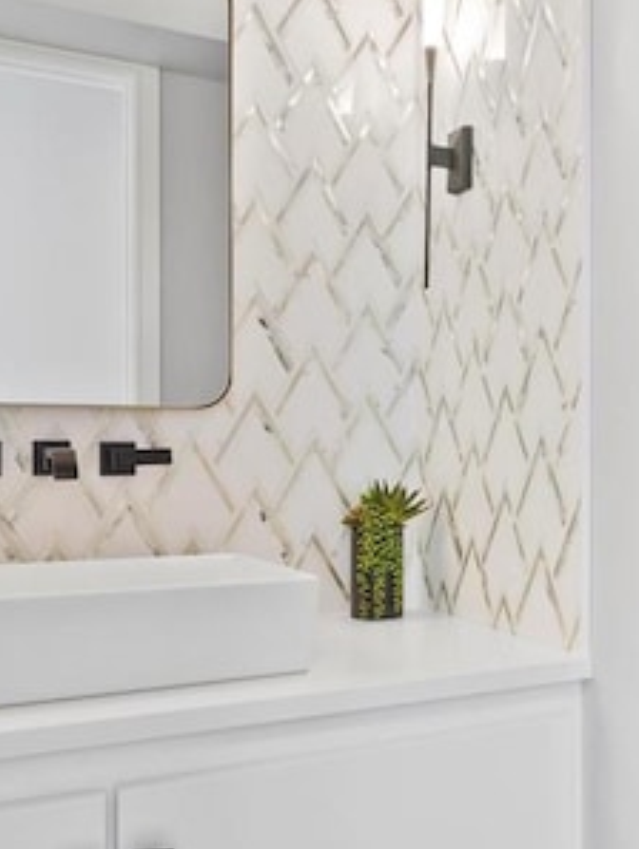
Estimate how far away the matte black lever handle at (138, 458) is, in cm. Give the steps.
Opposite edges: (98, 458), (172, 458)
Actual span ≈ 11.4 cm
Span in pixels = 172 - 98 = 74 px
Focal length ≈ 1110 px
Distance from the camera = focal length · actual span / span in pixels = 1110 · 11.4 / 74 = 171.0 cm
